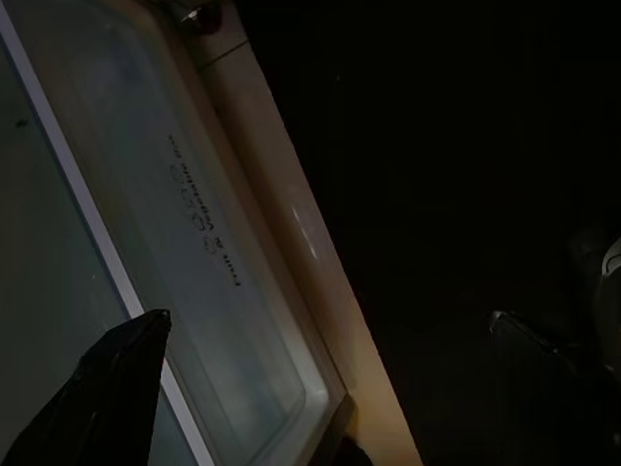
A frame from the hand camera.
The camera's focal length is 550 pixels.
Q1. In terms of distance from the camera, does the spot at column 566, row 371 exceed the spot at column 192, row 0?
A1. No

Q2. i need the depth for the spot at column 382, row 390
(in cm)
A2. Roughly 64.9 centimeters

Q3. Kindly provide the distance between the spot at column 382, row 390 and the spot at column 192, row 0. (in cm)
A3. Roughly 48.7 centimeters

Q4. What's the distance from my viewpoint to the spot at column 388, row 443 in cm?
A4. Roughly 65.8 centimeters

Q5. I want to know how far the spot at column 92, row 379 is from the spot at column 360, row 367. (in cm)
A5. Roughly 59.6 centimeters

Q6. Q: distance between the spot at column 388, row 443 and the spot at column 282, row 319 in cm?
A6. Roughly 22.2 centimeters

Q7. Is it the spot at column 282, row 319 or the spot at column 92, row 379 that's farther from the camera?
A7. The spot at column 282, row 319

